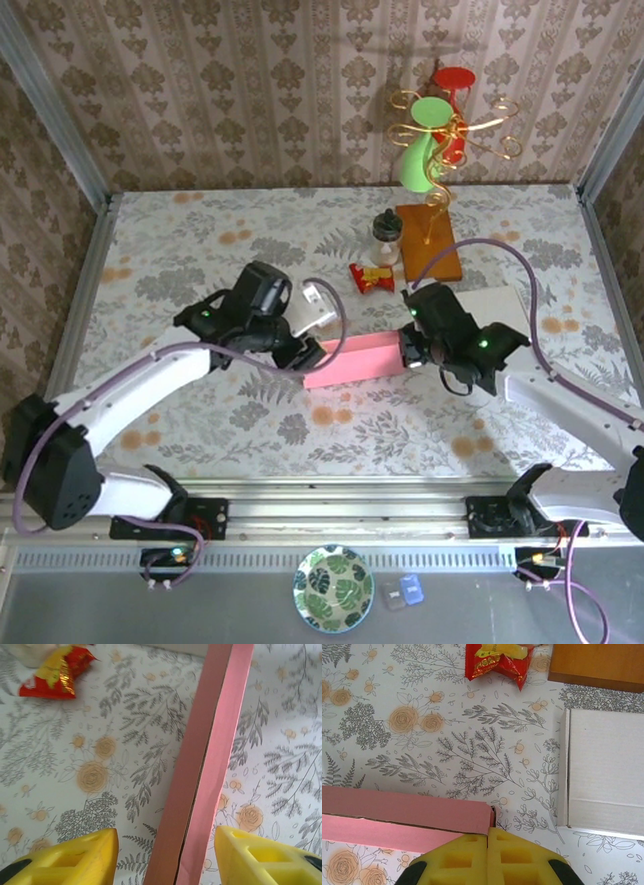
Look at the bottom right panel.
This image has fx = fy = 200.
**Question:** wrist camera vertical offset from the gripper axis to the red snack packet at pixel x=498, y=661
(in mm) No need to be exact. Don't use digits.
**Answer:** Up: eighty-four millimetres

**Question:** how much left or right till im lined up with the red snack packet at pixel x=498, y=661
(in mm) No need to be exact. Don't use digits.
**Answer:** Right: seventeen millimetres

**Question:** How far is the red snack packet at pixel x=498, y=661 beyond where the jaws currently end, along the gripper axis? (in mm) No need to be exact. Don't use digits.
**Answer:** One hundred ninety-five millimetres

